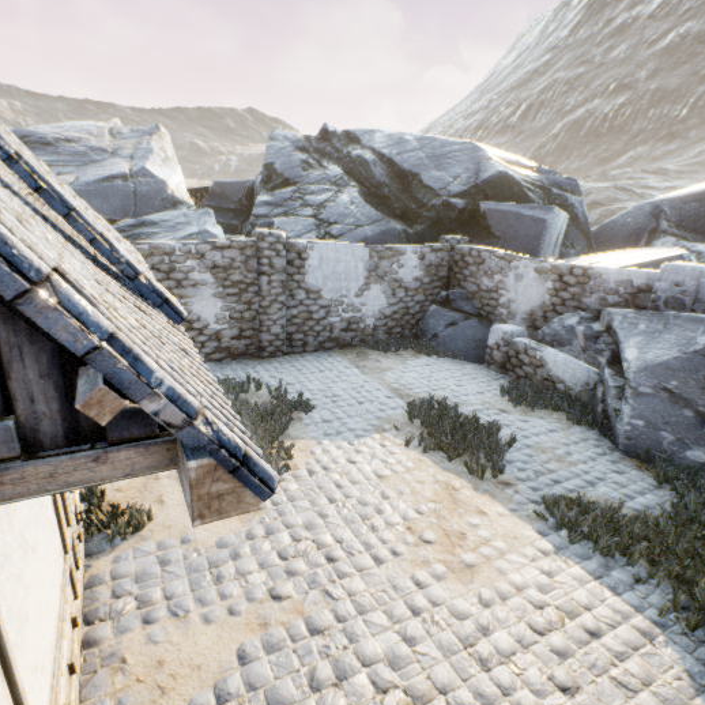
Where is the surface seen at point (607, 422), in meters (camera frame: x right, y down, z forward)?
(5.04, 1.40, 8.61)

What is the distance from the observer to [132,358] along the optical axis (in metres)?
1.24

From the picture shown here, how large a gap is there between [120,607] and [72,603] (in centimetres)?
44

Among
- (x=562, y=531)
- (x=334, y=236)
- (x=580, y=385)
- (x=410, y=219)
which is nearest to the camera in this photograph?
(x=562, y=531)

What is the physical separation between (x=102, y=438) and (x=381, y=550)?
453 cm

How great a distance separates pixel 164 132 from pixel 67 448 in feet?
83.8

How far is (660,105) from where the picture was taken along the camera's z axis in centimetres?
6687

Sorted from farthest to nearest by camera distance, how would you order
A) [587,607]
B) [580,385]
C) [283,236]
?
1. [283,236]
2. [580,385]
3. [587,607]

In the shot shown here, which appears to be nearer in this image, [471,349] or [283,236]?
[283,236]

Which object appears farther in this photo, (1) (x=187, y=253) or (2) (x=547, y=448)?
(1) (x=187, y=253)

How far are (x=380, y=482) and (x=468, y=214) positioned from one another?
1216 cm

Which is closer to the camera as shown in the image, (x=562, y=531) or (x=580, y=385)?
(x=562, y=531)

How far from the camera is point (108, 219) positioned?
1661cm

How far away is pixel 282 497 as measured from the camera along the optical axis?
611 centimetres

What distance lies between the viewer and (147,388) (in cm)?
126

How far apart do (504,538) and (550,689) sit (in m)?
1.93

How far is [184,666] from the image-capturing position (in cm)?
376

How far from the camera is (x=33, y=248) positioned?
1.22 meters

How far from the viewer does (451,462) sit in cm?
730

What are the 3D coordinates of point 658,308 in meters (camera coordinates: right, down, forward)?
(6.27, -0.89, 9.07)

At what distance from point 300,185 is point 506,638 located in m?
17.2

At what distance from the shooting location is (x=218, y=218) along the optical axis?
21930mm

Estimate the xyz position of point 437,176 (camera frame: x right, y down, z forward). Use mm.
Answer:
(3249, -6703, 17021)
